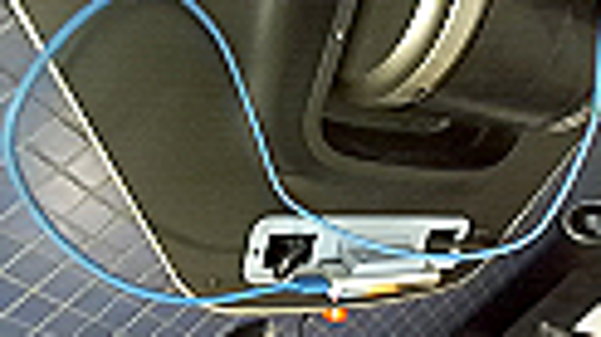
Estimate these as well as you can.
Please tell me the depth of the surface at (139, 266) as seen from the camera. 64.8 cm
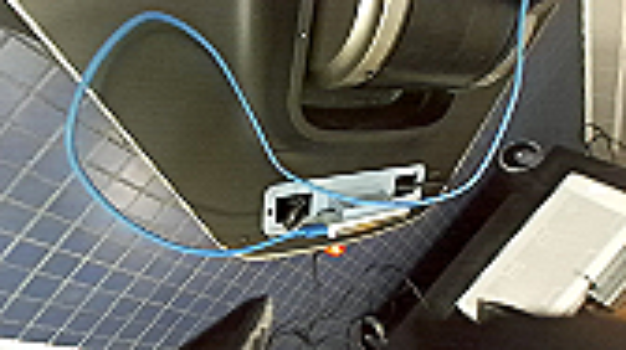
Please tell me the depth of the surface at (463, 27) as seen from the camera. 23.2 cm
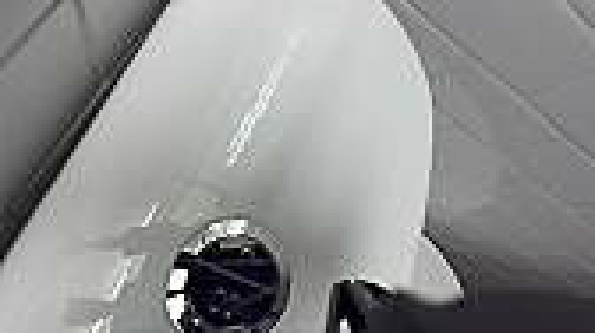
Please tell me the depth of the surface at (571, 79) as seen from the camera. 28.5 cm
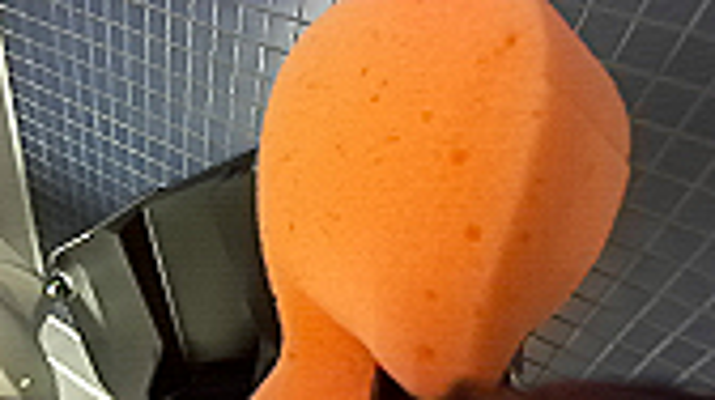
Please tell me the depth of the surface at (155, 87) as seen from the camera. 72.8 cm
